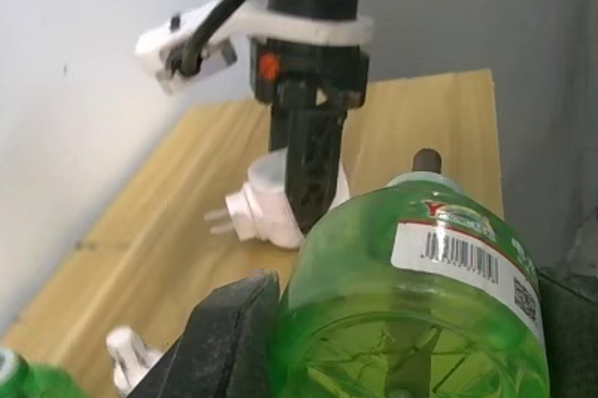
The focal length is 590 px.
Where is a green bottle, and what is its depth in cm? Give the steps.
Pixel: (407, 324)
Opposite edges: (274, 337), (539, 313)
Apparent size = sqrt((539 - 274)^2 + (337 - 313)^2) = 266 px
Physical size: about 3.9 cm
Distance = focal length * physical size / apparent size = 590 * 3.9 / 266 = 8.7 cm
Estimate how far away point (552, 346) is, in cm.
9.1
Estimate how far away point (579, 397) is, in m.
0.082
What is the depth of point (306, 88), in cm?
27.2
